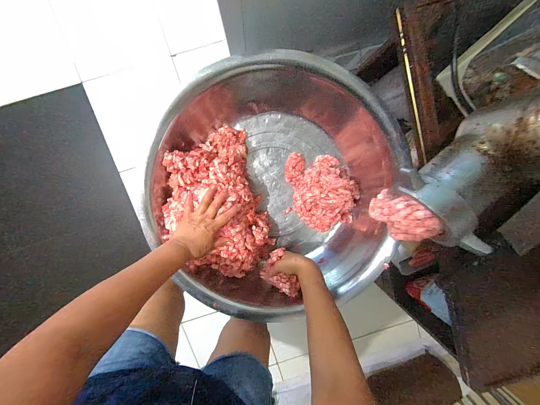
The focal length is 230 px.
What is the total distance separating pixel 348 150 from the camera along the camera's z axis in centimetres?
72.6

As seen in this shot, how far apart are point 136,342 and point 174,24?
1.17m

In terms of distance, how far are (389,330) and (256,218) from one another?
1.30 metres

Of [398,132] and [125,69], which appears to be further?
[125,69]

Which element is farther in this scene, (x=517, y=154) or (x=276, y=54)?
(x=276, y=54)

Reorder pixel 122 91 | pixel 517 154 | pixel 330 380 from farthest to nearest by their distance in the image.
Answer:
pixel 122 91 > pixel 330 380 > pixel 517 154

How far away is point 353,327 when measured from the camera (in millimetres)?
1490

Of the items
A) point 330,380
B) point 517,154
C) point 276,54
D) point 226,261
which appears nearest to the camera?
point 517,154

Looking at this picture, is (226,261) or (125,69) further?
(125,69)

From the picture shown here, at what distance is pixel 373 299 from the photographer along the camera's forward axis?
1503mm

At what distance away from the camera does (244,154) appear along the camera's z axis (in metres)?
0.60

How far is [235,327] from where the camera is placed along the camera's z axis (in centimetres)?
65.9

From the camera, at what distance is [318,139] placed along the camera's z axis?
0.64m

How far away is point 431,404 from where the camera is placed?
3.851 ft

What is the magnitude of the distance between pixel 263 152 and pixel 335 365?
504mm

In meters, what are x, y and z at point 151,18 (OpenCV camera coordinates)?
(-0.499, -0.773, 0.972)

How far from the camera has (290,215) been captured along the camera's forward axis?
0.68 meters

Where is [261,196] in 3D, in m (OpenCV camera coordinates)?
(-0.025, -0.019, 0.675)

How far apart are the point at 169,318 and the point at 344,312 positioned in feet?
4.17

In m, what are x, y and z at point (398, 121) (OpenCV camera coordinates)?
(0.265, -0.167, 0.478)

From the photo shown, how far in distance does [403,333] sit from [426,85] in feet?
4.81

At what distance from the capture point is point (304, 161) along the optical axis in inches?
25.22

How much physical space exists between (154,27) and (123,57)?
0.612 ft
